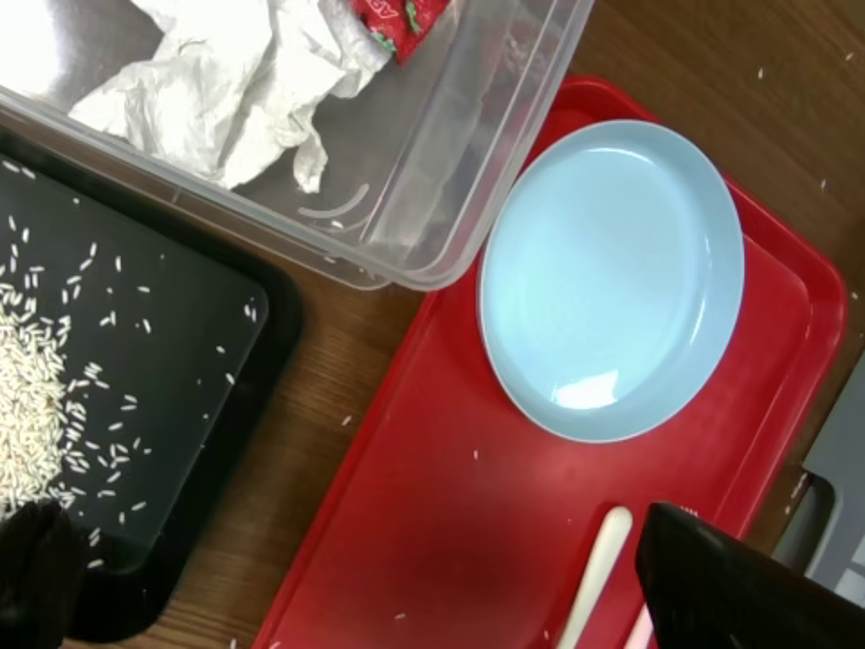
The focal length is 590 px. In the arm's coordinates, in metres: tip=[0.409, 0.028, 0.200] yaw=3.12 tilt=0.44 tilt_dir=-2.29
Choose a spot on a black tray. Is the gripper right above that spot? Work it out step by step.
Black tray: at (220, 307)
Where the gripper would land: (236, 343)
Gap right in the image ≈ -0.007 m
Gap up in the image ≈ 0.018 m
Image right, in the arm's axes = (cos(yaw), sin(yaw)) = (cos(3.12), sin(3.12)) = (-1.000, 0.022)
Image up, in the arm's axes = (-sin(yaw), cos(yaw)) = (-0.022, -1.000)
Move = gap right × image right + gap up × image up = -0.007 × (-1.000, 0.022) + 0.018 × (-0.022, -1.000) = (0.007, -0.018) m
Goal = tip + move = (0.409, 0.028) + (0.007, -0.018) = (0.416, 0.010) m
Distance to move = √(0.007² + (-0.018)²) = 0.019 m
Lined up (within 0.02 m)? 0.019 < 0.02, so yes
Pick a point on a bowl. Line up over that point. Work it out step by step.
Bowl: at (613, 264)
Where the gripper would land: (236, 343)
Gap right in the image ≈ 0.224 m
Gap up in the image ≈ 0.041 m
Image right, in the arm's axes = (cos(yaw), sin(yaw)) = (cos(3.12), sin(3.12)) = (-1.000, 0.022)
Image up, in the arm's axes = (-sin(yaw), cos(yaw)) = (-0.022, -1.000)
Move = gap right × image right + gap up × image up = 0.224 × (-1.000, 0.022) + 0.041 × (-0.022, -1.000) = (-0.225, -0.036) m
Goal = tip + move = (0.409, 0.028) + (-0.225, -0.036) = (0.184, -0.008) m
Distance to move = √((-0.225)² + (-0.036)²) = 0.228 m
Already lined up (within 0.02 m)? 0.228 ≥ 0.02, so no
